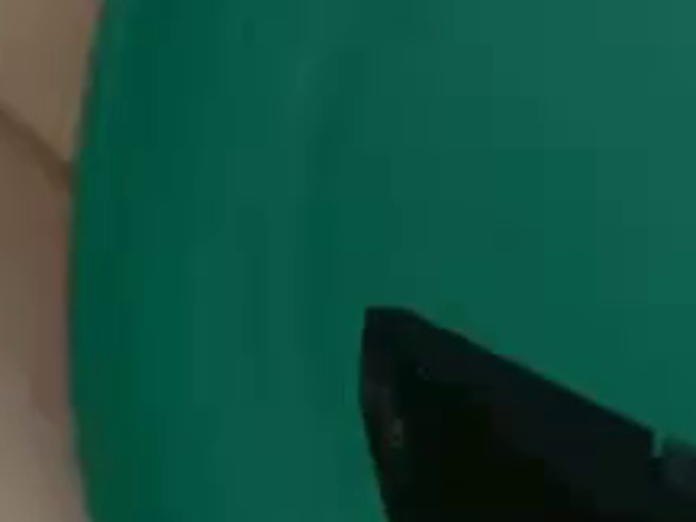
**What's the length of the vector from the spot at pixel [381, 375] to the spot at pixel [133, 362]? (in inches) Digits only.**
1.5

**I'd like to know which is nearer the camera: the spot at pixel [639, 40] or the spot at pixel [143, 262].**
spot at pixel [143, 262]

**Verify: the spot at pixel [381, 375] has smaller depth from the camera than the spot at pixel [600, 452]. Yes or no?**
no

